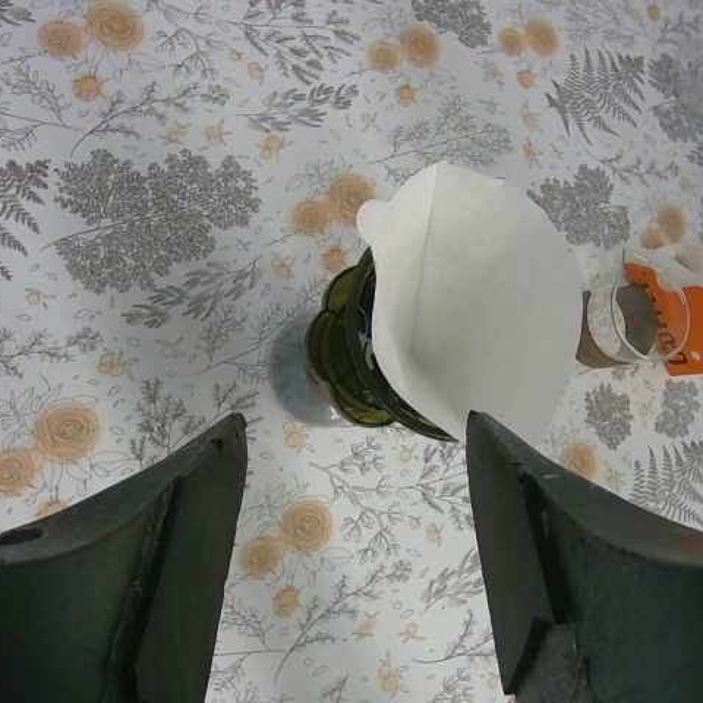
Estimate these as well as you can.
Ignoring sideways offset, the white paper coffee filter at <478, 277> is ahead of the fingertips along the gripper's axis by 9.7 centimetres.
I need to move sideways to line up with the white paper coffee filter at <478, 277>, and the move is 5.1 centimetres to the right.
